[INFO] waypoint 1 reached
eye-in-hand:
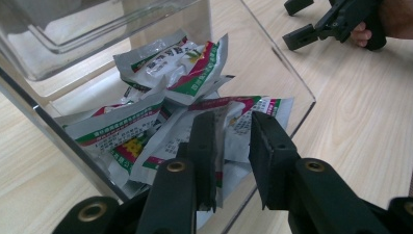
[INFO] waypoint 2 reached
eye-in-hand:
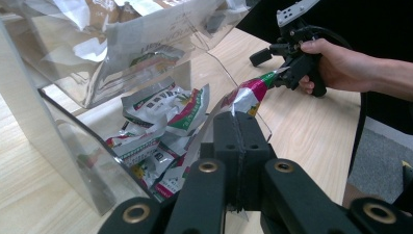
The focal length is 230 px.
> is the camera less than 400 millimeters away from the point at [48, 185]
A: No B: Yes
B
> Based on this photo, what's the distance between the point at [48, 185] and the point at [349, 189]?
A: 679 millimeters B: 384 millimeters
B
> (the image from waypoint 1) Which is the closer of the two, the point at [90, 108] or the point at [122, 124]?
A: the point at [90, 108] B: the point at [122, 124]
B
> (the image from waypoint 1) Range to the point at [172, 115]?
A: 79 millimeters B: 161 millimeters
B
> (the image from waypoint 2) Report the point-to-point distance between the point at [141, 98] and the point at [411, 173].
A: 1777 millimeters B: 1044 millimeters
A
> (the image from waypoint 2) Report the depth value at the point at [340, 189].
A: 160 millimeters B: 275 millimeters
B
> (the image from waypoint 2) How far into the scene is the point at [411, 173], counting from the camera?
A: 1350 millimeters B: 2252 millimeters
A
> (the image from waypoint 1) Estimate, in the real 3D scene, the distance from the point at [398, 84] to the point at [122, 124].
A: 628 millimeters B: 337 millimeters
B
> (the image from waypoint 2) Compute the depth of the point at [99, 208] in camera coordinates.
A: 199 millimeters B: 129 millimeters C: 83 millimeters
A
